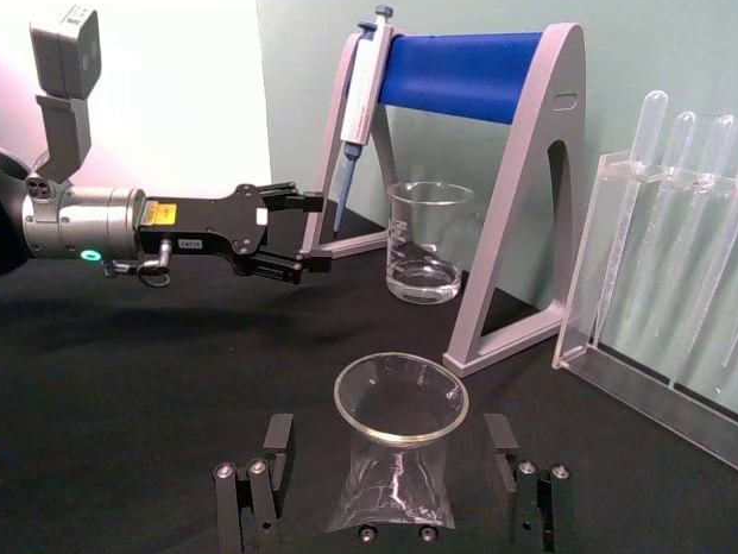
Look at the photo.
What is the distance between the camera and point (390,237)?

0.51 metres.

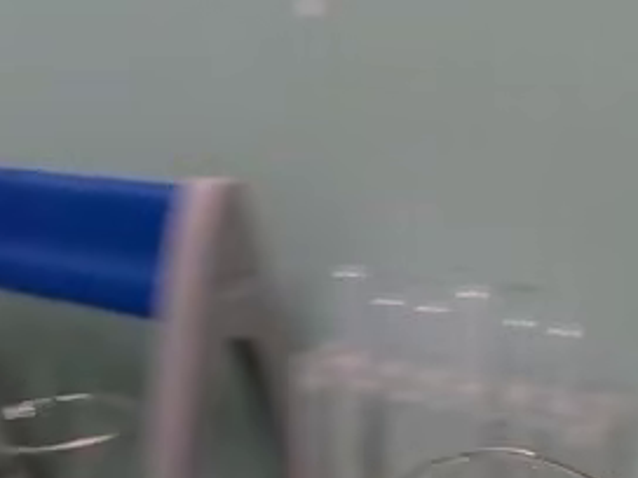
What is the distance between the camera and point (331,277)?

0.53 metres.

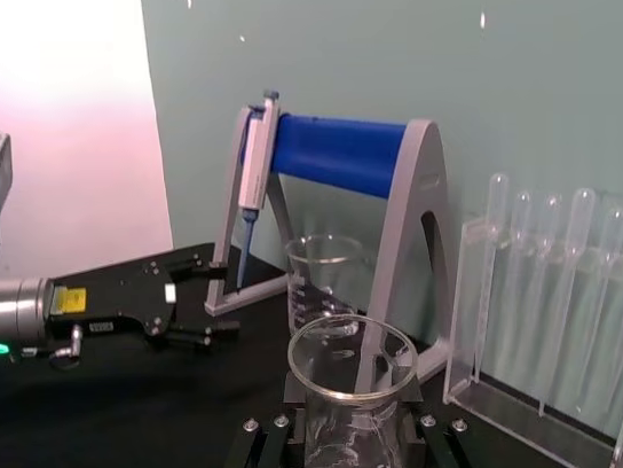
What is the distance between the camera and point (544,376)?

0.42 metres.

